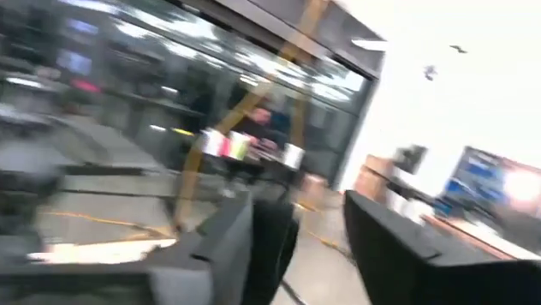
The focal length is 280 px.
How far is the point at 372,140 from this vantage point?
13.106ft

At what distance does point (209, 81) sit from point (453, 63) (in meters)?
3.044

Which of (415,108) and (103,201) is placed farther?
(415,108)

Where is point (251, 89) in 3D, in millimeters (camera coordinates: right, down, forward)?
(-250, -825, 3651)

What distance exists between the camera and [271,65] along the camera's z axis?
3662 mm

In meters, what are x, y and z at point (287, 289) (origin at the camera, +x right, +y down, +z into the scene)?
(0.136, 1.108, 2.238)

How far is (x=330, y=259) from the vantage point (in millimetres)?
2960

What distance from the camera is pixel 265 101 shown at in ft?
12.235

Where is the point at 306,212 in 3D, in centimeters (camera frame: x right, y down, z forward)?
(52.0, 87.8, 403.3)

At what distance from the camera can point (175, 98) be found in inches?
130.53

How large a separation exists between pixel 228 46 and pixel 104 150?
8.537 ft

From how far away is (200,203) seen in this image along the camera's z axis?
10.697 feet

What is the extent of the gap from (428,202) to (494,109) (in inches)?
53.85

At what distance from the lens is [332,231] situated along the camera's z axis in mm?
3690

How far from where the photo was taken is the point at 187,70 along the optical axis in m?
3.264

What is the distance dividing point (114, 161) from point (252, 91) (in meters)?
2.796

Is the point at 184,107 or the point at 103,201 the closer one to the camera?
the point at 103,201

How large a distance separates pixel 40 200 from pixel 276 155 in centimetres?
276.9

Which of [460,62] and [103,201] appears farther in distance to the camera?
[460,62]

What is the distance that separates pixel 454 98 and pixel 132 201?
389.9 cm

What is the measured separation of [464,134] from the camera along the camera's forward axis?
3332mm
